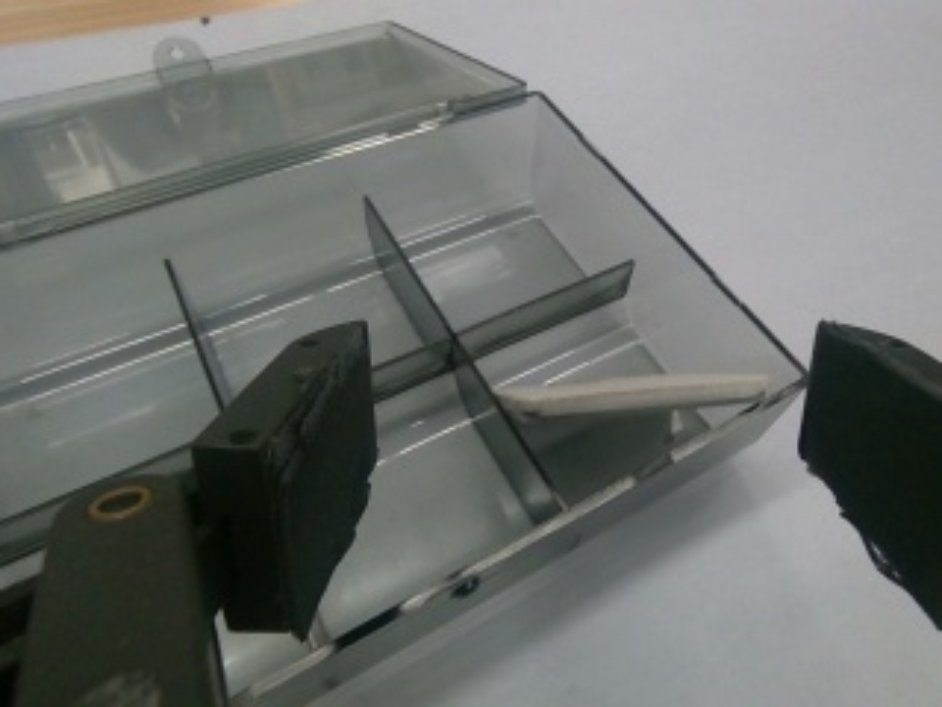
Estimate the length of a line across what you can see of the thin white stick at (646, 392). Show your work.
Physical span ≈ 5.9 cm
Edges: (502, 403), (769, 384)
Span in the image = √((769 − 502)² + (403 − 384)²) = 268 px
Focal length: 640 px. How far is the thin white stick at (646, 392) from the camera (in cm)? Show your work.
Depth = focal length × physical span / span in the image = 640 × 5.9 / 268 = 14.1 cm
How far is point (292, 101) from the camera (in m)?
0.26
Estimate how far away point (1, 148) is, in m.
0.23
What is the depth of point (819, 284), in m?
0.23
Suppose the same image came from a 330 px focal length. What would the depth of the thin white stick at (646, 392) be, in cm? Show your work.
Depth = focal length × physical span / span in the image = 330 × 5.9 / 268 = 7.3 cm
